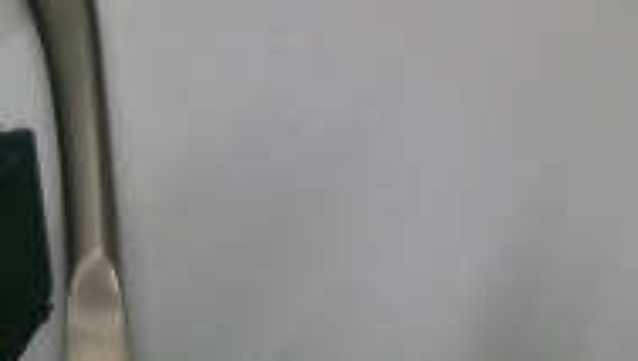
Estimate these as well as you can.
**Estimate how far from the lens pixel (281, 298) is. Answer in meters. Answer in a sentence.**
In camera coordinates, pixel (281, 298) has a depth of 0.157 meters.

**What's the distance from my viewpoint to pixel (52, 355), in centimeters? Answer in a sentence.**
Pixel (52, 355) appears at a camera distance of 14.7 centimeters.

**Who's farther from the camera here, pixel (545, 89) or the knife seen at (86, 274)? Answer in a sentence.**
Of pixel (545, 89) and the knife seen at (86, 274), the more distant from the viewpoint is pixel (545, 89).

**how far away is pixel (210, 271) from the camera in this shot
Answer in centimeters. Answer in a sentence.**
The distance between the lens and pixel (210, 271) is 15.9 centimeters.

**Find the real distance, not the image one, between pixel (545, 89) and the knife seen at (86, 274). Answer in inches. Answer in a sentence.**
Going straight from pixel (545, 89) to the knife seen at (86, 274) covers 4.9 inches.

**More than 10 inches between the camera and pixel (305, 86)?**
No

